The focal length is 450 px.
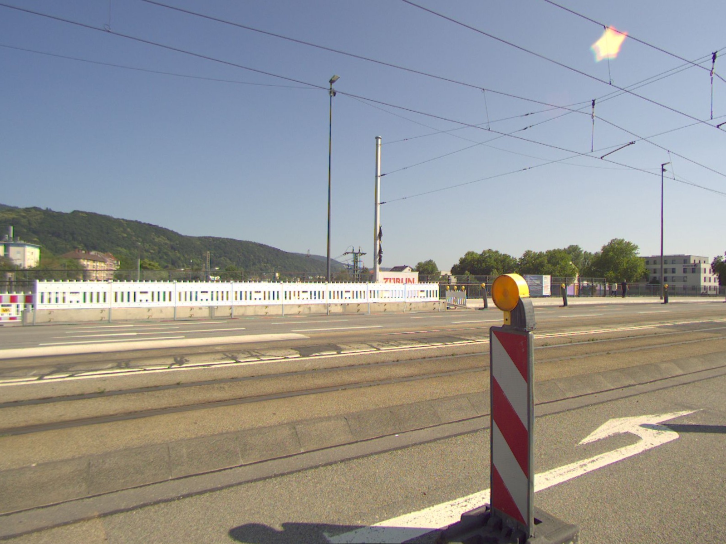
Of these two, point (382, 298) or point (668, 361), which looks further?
point (382, 298)

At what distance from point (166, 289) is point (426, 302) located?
12.4 meters

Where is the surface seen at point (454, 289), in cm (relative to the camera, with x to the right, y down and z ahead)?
(545, 103, 2648)

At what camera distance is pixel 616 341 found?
29.3ft

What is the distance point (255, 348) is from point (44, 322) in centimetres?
1146

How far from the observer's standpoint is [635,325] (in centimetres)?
1165

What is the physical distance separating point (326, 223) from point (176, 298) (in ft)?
31.6

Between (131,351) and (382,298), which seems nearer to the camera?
(131,351)

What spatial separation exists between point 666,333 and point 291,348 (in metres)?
8.59

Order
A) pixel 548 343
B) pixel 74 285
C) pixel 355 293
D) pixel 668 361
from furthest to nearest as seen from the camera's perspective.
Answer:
pixel 355 293, pixel 74 285, pixel 548 343, pixel 668 361

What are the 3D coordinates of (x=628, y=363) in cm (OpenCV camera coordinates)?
(401, 132, 663)

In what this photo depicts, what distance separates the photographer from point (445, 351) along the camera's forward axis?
301 inches

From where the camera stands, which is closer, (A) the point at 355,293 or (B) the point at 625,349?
(B) the point at 625,349

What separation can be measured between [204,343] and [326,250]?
16.5 m

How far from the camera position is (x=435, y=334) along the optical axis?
992 centimetres

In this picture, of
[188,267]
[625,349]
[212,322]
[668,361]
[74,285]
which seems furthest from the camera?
[188,267]

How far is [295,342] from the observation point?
28.7ft

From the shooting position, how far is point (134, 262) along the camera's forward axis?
19838 mm

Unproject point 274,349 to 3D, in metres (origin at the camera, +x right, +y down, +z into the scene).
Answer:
(-1.53, 1.28, 7.76)

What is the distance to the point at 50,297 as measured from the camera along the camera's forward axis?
51.4 feet

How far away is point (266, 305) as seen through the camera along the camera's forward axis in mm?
19256

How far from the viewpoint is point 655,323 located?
12.4m

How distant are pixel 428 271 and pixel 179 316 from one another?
67.8ft
